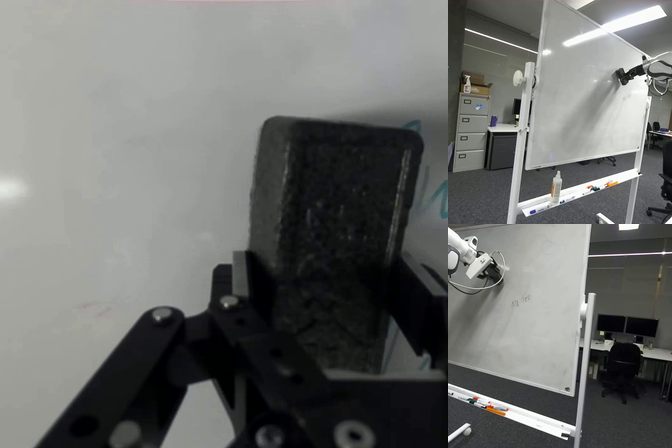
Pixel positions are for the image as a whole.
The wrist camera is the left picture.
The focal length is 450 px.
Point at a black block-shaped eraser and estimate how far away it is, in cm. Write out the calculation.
Position in the image: (341, 206)
Edge pixels: (249, 228), (397, 253)
Apparent size = √((397 − 249)² + (253 − 228)²) = 150 px
Physical size ≈ 5.2 cm
Depth = focal length × physical size / apparent size = 450 × 5.2 / 150 = 15.6 cm
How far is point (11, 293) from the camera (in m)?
0.18
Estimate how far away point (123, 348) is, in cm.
10.2
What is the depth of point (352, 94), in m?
0.20
